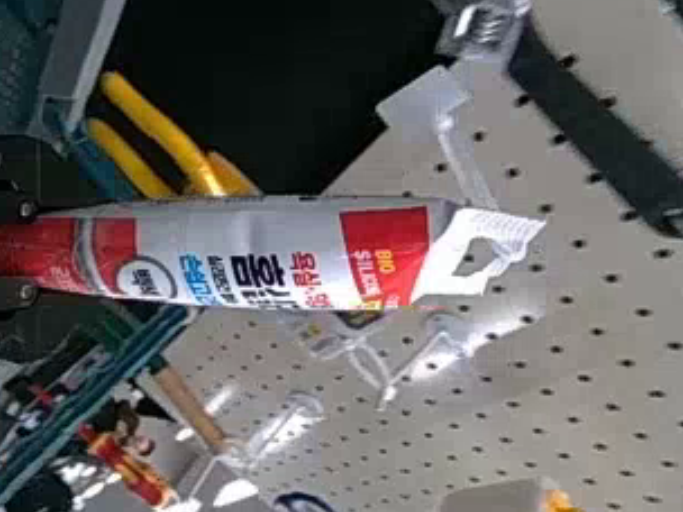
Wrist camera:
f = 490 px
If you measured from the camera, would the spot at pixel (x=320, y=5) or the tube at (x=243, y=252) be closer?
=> the tube at (x=243, y=252)
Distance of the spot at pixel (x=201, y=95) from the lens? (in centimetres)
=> 36.5 cm
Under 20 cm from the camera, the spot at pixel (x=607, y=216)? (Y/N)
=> N
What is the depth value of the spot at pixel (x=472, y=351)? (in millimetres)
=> 366 mm
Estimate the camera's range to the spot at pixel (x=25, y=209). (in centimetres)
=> 11.4 cm
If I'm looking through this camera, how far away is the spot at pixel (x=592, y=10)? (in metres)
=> 0.237 m
